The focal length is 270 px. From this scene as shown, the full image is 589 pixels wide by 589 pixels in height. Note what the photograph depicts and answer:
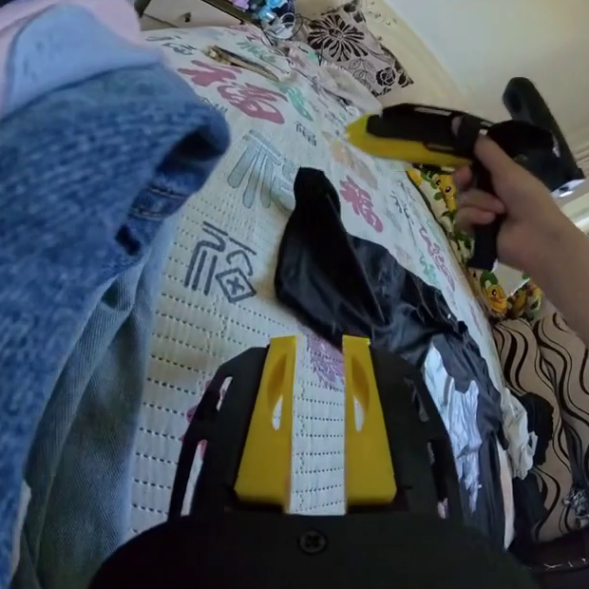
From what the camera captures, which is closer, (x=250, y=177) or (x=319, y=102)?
(x=250, y=177)

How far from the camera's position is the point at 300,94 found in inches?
26.96

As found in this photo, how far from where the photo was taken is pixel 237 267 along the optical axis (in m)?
0.235

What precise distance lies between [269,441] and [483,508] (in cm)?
58.8

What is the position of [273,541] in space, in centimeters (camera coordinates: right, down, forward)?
(-0.6, 5.0, 4.0)

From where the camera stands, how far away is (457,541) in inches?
1.31

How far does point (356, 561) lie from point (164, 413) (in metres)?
0.144

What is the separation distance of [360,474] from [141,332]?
0.142 metres

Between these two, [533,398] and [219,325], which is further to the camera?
[533,398]

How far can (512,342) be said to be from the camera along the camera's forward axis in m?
1.045

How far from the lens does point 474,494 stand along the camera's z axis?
1.063 ft

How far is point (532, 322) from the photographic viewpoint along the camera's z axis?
1084mm

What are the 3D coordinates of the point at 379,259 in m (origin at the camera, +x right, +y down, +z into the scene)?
(0.134, -0.057, 0.412)

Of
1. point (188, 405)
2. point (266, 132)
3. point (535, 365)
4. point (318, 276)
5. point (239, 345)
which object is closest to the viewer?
point (188, 405)

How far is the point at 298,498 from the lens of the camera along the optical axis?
0.545 ft

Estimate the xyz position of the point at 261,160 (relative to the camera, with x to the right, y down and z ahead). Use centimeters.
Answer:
(-4.8, -18.9, 35.4)

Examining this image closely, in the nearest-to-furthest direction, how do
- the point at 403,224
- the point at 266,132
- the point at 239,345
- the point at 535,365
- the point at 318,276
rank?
the point at 239,345 < the point at 318,276 < the point at 266,132 < the point at 403,224 < the point at 535,365

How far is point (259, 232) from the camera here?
10.99 inches

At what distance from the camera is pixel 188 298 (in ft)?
0.628

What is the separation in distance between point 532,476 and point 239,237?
131.4 cm

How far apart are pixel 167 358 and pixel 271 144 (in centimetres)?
36.3

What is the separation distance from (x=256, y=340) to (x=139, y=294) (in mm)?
98
